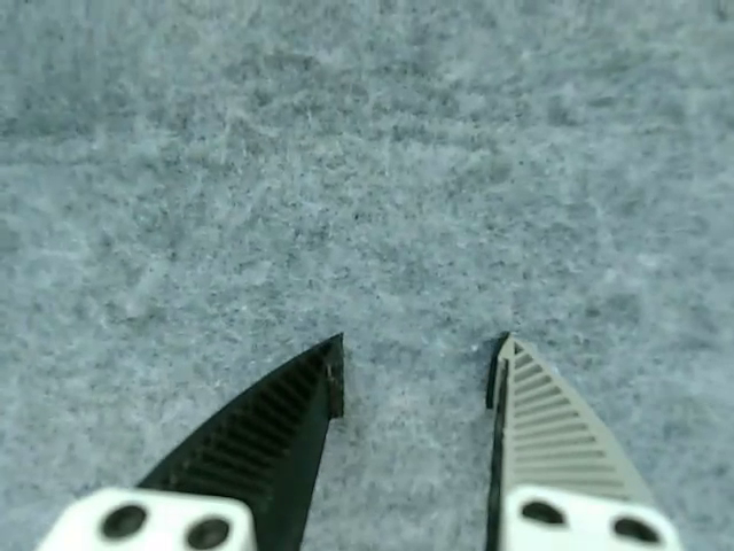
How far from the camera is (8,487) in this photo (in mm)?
140

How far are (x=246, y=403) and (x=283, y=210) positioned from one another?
0.142 feet

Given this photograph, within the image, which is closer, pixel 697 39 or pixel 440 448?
pixel 697 39

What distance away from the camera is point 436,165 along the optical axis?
112mm

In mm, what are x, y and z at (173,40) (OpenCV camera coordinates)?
(-42, -51, 113)

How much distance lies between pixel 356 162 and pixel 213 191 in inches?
1.31

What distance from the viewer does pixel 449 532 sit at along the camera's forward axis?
0.129 metres

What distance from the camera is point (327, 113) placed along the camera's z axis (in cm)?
11.3

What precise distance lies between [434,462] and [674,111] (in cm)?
9.3

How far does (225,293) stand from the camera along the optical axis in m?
0.123

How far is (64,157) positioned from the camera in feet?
0.397

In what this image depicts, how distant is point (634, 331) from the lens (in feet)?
0.376

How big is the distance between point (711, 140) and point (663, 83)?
0.051 feet

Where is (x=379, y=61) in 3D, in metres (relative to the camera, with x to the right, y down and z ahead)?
(0.003, -0.045, 0.110)

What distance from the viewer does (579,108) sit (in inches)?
4.24

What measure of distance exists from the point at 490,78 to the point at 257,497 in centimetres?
9.1

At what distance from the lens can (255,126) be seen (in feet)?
0.377

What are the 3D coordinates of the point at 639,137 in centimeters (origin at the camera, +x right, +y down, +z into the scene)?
(5.6, -2.8, 10.7)

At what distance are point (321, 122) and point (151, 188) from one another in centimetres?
4.3
